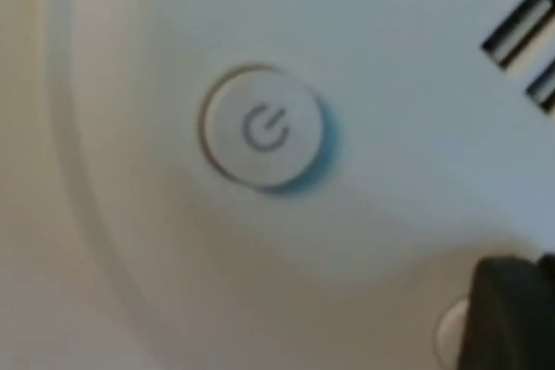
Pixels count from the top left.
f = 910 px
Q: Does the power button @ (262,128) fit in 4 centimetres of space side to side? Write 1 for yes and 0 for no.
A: 1
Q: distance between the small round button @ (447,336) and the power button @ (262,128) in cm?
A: 3.6 centimetres.
